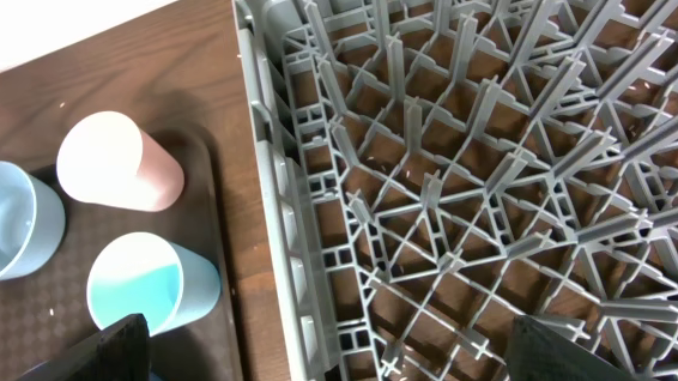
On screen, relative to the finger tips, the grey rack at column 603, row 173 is higher.
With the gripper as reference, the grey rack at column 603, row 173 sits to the right.
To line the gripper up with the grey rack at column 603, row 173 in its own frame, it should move 21 centimeters right and 3 centimeters down.
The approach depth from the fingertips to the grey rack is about 21 centimeters.
